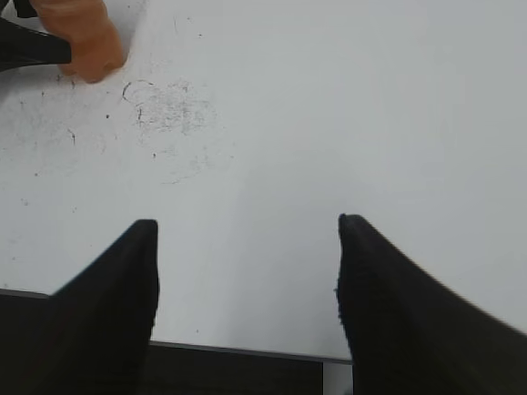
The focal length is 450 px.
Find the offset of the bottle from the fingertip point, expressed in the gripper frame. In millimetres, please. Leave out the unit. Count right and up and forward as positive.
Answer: (-131, +26, +270)
